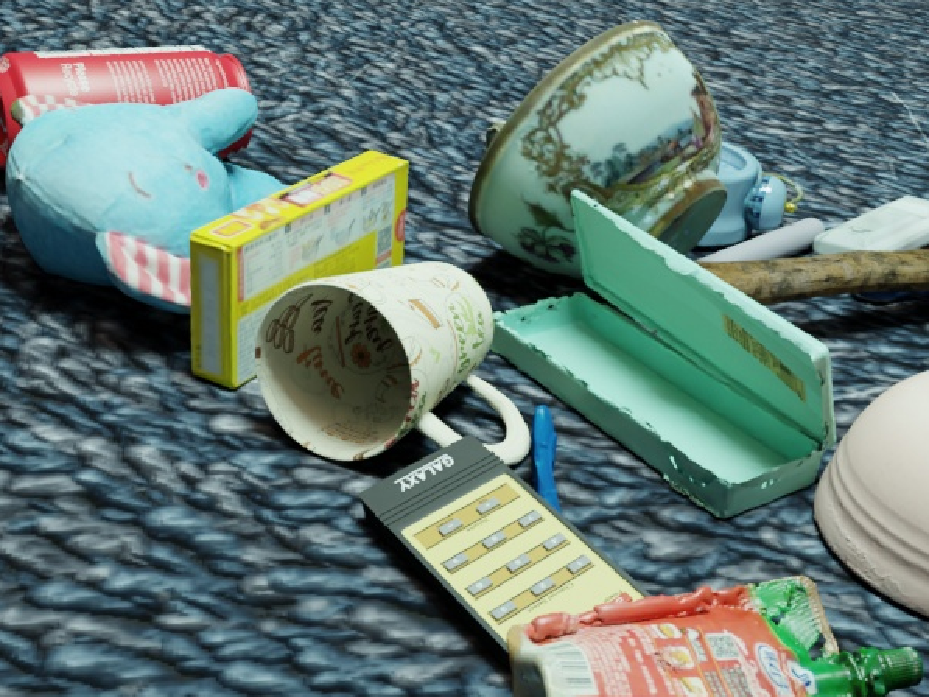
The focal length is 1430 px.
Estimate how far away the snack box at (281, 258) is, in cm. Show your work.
Endpoints: (191, 330), (408, 162)
Real size: about 13.8 cm
Size in pixels = sqrt((408 - 191)^2 + (330 - 162)^2) = 274 px
Distance from the camera = focal length * real size / size in pixels = 1430 * 13.8 / 274 = 72.0 cm
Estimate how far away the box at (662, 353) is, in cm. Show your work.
Endpoints: (536, 302), (809, 486)
Real size: about 16.1 cm
Size in pixels = sqrt((809 - 536)^2 + (486 - 302)^2) = 329 px
Distance from the camera = focal length * real size / size in pixels = 1430 * 16.1 / 329 = 70.0 cm
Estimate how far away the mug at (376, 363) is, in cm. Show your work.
Endpoints: (263, 399), (511, 401)
Real size: about 11.4 cm
Size in pixels = sqrt((511 - 263)^2 + (401 - 399)^2) = 248 px
Distance from the camera = focal length * real size / size in pixels = 1430 * 11.4 / 248 = 65.7 cm
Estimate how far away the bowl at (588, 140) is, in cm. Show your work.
Endpoints: (469, 197), (726, 197)
Real size: about 14.6 cm
Size in pixels = 726 - 469 = 257 px
Distance from the camera = focal length * real size / size in pixels = 1430 * 14.6 / 257 = 81.2 cm
